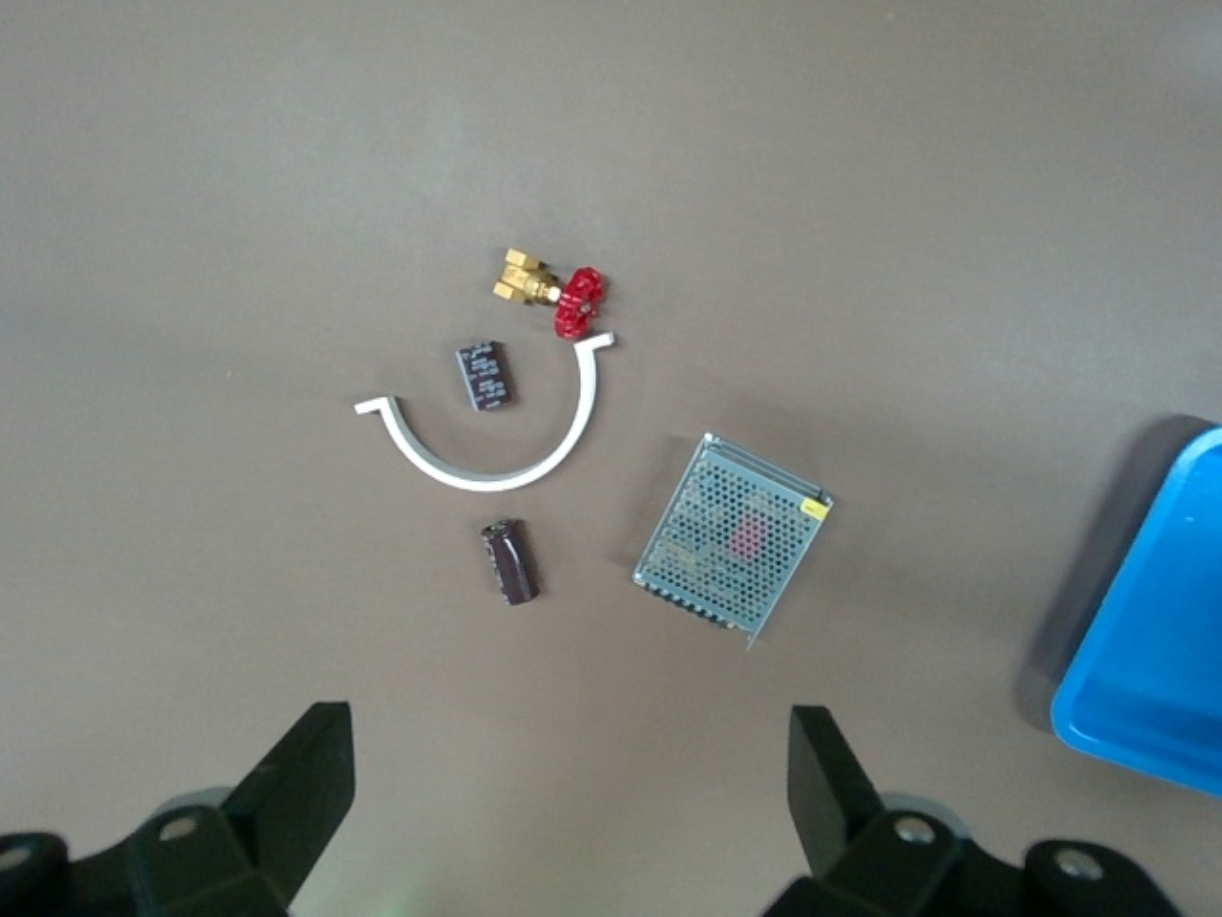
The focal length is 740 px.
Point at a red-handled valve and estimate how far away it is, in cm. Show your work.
Pixel: (583, 291)
Opposite edges: (565, 337), (593, 268)
Apparent span = √((593 - 565)² + (337 - 268)²) = 74 px
Actual span ≈ 5.1 cm
Distance = focal length · actual span / apparent span = 740 · 5.1 / 74 = 51.0 cm
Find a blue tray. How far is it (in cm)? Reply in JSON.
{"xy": [1138, 698], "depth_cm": 57.6}
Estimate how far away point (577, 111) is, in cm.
51.6
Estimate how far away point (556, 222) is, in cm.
53.4
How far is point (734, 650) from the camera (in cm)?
59.5
